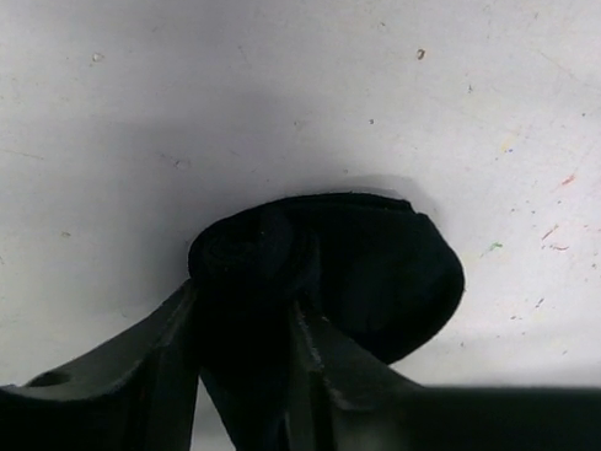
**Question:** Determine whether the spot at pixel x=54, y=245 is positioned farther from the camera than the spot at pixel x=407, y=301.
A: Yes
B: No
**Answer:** B: No

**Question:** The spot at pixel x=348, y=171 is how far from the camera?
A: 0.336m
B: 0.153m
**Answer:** B: 0.153m

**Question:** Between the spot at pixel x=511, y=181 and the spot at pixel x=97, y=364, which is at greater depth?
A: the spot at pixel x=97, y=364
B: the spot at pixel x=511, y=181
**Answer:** B: the spot at pixel x=511, y=181

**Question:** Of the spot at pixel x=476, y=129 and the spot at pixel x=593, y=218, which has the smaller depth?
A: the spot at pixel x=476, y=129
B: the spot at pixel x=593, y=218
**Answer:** A: the spot at pixel x=476, y=129

